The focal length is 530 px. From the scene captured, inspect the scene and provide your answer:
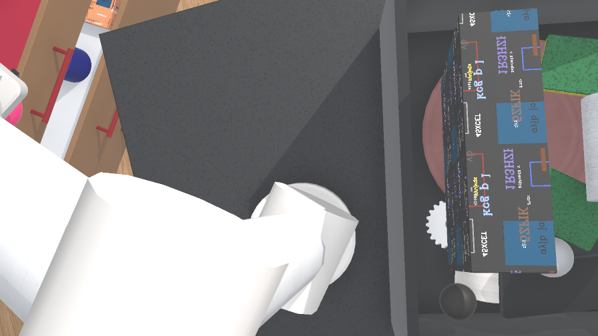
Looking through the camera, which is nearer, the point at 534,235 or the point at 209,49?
the point at 534,235

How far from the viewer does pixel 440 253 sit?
709mm

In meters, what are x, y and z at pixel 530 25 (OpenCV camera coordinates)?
(0.181, -0.111, 0.414)

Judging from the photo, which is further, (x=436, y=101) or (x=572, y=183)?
(x=436, y=101)

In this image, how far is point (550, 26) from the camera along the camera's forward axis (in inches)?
27.21

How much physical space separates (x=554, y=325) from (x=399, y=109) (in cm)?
36.0

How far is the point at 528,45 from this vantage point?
1.350 feet

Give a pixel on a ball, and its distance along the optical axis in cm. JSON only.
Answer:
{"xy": [458, 301], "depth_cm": 59.6}

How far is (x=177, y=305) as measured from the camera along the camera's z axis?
22.5 centimetres

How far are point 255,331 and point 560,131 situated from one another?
0.564 m

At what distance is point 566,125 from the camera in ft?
2.244

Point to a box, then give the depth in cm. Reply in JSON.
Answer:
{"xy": [496, 147], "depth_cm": 40.2}

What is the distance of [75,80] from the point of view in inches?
44.72

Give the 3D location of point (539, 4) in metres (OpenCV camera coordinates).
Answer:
(0.271, -0.185, 0.598)

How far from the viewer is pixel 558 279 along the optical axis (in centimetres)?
59.0

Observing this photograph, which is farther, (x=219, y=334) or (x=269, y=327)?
(x=269, y=327)

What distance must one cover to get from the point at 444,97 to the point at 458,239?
6.26 inches

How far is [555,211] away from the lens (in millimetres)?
557

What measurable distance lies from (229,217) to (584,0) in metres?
0.501
